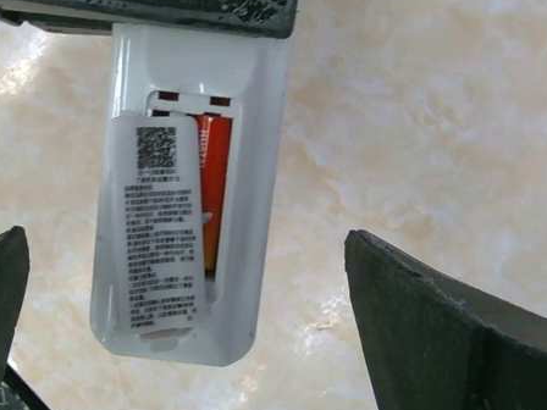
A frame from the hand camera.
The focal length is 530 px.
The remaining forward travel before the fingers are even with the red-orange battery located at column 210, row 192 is 0.7 centimeters.
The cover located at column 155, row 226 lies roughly 1.4 centimeters from the fingertips.
